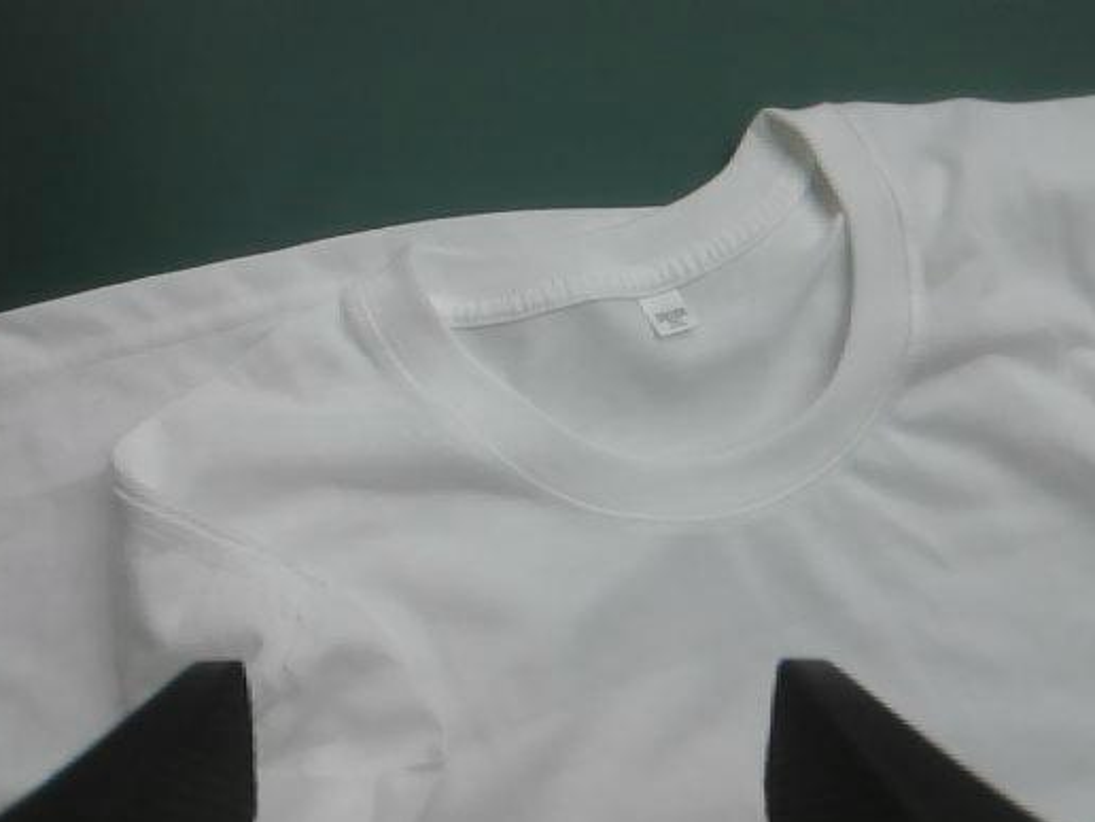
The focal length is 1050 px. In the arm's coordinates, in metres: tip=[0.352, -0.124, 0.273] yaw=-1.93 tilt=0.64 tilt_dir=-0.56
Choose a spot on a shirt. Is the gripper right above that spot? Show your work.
Shirt: pixel (688, 636)
Spot straight below the gripper: (420, 742)
Offset right in the picture ≈ 0.083 m
Offset up in the picture ≈ 0.029 m
Picture right, in the arm's axes = (cos(yaw), sin(yaw)) = (cos(-1.93), sin(-1.93)) = (-0.352, -0.936)
Picture up, in the arm's axes = (-sin(yaw), cos(yaw)) = (0.936, -0.352)
Move = offset right × picture right + offset up × picture up = 0.083 × (-0.352, -0.936) + 0.029 × (0.936, -0.352) = (-0.002, -0.088) m
Goal = tip + move = (0.352, -0.124) + (-0.002, -0.088) = (0.350, -0.212) m
Distance to move = √((-0.002)² + (-0.088)²) = 0.088 m
Lined up (within 0.02 m)? 0.088 ≥ 0.02, so no
